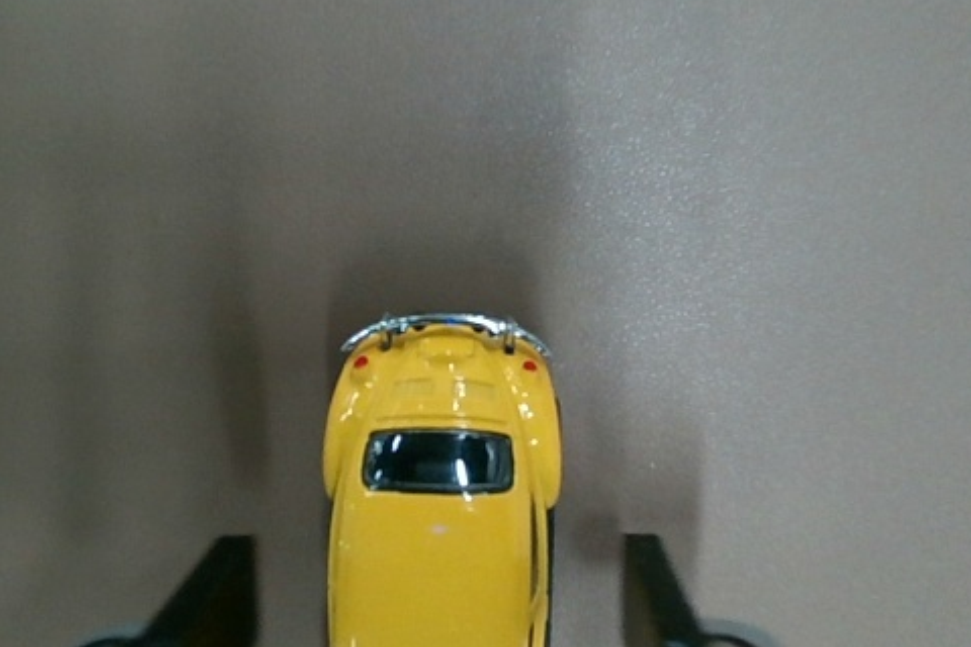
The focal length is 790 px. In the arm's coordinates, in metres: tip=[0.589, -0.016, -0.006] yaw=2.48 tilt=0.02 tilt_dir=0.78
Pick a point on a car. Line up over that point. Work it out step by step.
Car: pixel (444, 435)
Where the gripper would land: (438, 563)
Offset right in the picture ≈ 0.004 m
Offset up in the picture ≈ 0.040 m
Picture right, in the arm's axes = (cos(yaw), sin(yaw)) = (cos(2.48), sin(2.48)) = (-0.789, 0.614)
Picture up, in the arm's axes = (-sin(yaw), cos(yaw)) = (-0.614, -0.789)
Move = offset right × picture right + offset up × picture up = 0.004 × (-0.789, 0.614) + 0.040 × (-0.614, -0.789) = (-0.028, -0.029) m
New position = tip + move = (0.589, -0.016) + (-0.028, -0.029) = (0.561, -0.045) m
Distance to move = √((-0.028)² + (-0.029)²) = 0.040 m
Already lined up (within 0.02 m)? 0.040 ≥ 0.02, so no
